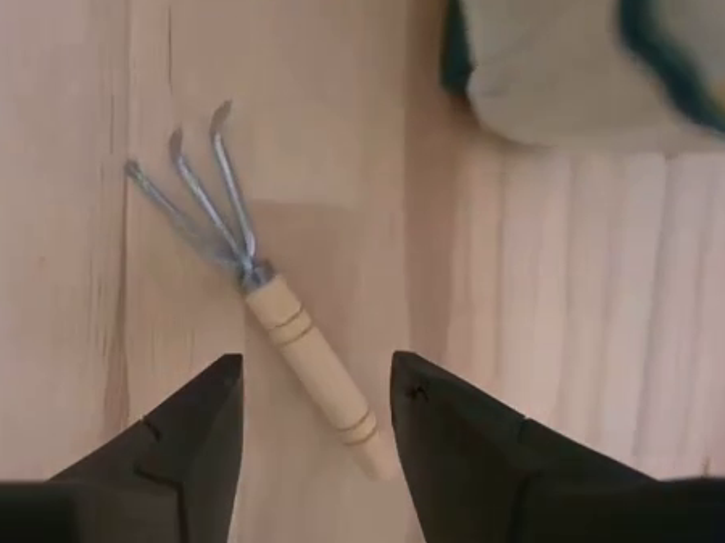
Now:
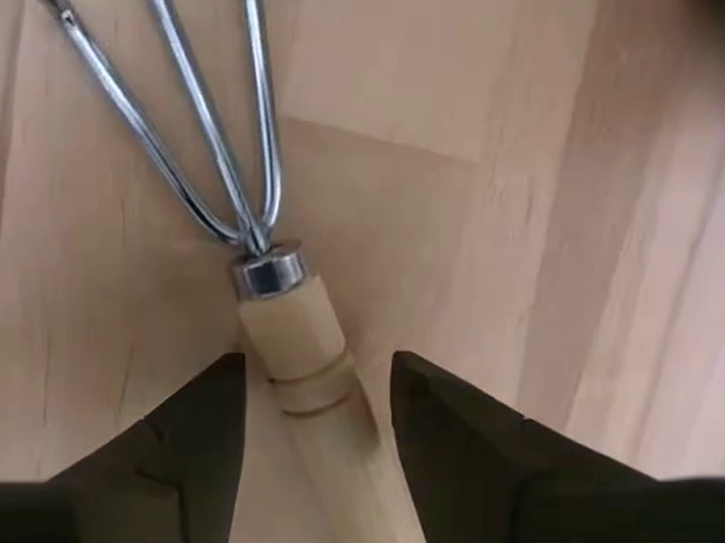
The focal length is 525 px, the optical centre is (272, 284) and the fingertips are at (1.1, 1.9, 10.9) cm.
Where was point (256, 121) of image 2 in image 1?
[235, 209]
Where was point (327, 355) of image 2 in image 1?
[290, 315]
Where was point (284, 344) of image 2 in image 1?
[268, 311]
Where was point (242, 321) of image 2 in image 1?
[245, 305]
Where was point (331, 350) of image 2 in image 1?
[293, 309]
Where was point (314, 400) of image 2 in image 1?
[287, 337]
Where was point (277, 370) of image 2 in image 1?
[267, 324]
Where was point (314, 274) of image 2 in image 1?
[279, 274]
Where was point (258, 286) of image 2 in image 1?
[251, 284]
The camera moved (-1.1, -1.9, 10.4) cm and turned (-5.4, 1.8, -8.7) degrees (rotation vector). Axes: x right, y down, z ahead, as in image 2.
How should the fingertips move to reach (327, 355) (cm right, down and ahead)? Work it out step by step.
In image 1: (290, 315)
Lens distortion: small
With the camera's turn undone = (290, 315) rotated by (5.4, -1.8, 8.7) degrees = (272, 267)
Parallax in y = 267 - 355 = -88 px
Pixels from centre = 267 - 284 = -17 px
Depth = (focal length * move down - pixels from centre * move ahead) / parallax = (525 * (-1.9) - (-17) * 10.4) / (-88) = (-997.5 - (-176.8)) / (-88) = -820.7 / (-88) = 9.3 cm
Right of the camera = (x - centre x) * depth / focal length = (327 - 272) * 9.3 / 525 = 1.0 cm
Down from the camera = (y - centre y) * depth / focal length = (355 - 284) * 9.3 / 525 = 1.3 cm
Offset = (right, down, depth) - fingertips = (1.0, 1.3, 9.3) - (1.1, 1.9, 10.9) = (-0.1, -0.6, -1.6) cm
Between the fingers? maybe
